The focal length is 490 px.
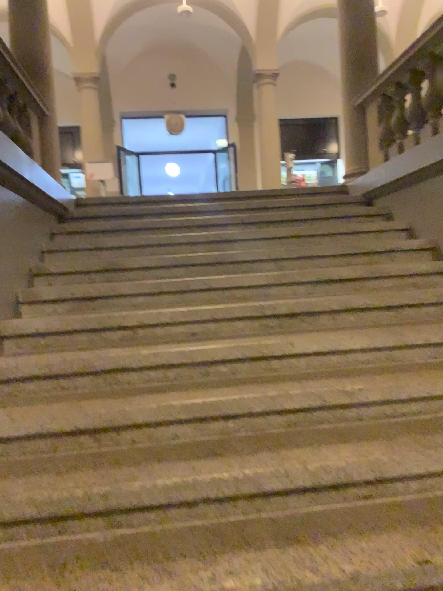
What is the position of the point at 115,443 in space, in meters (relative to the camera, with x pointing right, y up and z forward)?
(-0.38, -0.56, 1.79)

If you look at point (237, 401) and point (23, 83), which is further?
point (23, 83)

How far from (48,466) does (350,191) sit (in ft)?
11.2

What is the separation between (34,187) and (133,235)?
823 mm

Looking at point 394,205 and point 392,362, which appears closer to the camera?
point 392,362

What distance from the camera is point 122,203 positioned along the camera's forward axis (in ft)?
14.3

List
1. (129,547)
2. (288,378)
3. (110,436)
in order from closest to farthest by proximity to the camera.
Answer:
(129,547) → (110,436) → (288,378)

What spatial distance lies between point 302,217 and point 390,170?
0.72 metres

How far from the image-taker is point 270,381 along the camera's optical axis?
206cm

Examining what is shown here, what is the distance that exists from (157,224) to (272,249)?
41.0 inches

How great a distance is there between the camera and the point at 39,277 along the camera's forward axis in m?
2.94

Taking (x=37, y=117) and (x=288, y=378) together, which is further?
(x=37, y=117)

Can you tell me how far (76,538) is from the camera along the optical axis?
1.45 m

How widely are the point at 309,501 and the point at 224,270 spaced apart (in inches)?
67.1

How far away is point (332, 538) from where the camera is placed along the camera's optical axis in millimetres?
1394

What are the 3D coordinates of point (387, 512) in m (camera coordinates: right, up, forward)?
(0.52, -0.69, 1.51)

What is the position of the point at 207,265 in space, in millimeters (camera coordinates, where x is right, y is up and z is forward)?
(-82, 150, 3141)

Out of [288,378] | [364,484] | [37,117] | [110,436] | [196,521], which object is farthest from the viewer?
[37,117]

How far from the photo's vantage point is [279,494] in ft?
5.35

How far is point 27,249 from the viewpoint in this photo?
3037 millimetres

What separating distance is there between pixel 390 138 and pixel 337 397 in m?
3.13

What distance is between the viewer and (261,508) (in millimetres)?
1569

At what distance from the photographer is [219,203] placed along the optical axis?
418 cm
